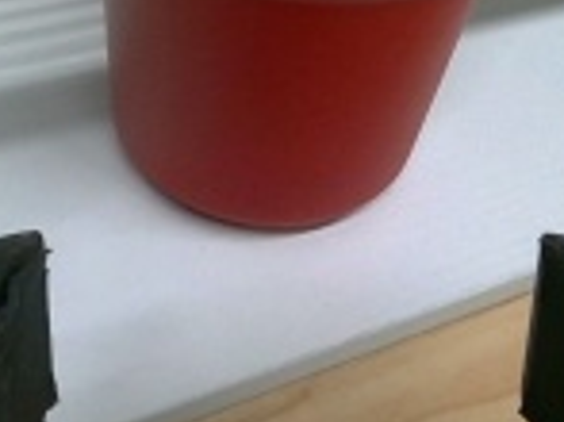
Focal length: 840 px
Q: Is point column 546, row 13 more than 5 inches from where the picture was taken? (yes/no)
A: yes
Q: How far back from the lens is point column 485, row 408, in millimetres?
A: around 184 millimetres
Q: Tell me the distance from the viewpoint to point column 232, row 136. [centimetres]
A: around 16.2 centimetres
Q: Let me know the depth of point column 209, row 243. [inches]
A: around 7.1 inches
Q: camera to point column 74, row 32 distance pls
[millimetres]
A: around 220 millimetres
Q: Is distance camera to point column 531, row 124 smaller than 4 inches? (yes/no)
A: no
